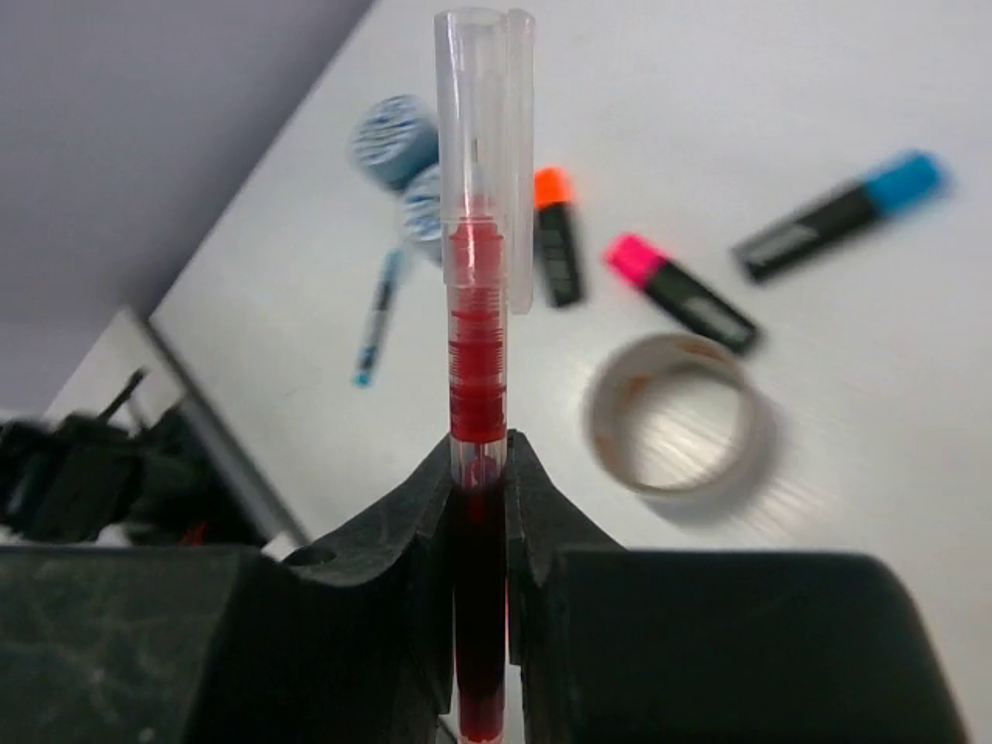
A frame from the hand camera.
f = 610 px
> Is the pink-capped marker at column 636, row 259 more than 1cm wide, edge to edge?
Yes.
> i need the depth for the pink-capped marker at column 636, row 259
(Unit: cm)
Around 37.0cm.
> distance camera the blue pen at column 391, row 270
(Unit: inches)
Around 19.4in.
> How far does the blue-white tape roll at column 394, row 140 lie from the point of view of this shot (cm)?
Around 43.8cm.
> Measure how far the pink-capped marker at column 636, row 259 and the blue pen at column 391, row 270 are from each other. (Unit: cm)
Around 21.3cm.
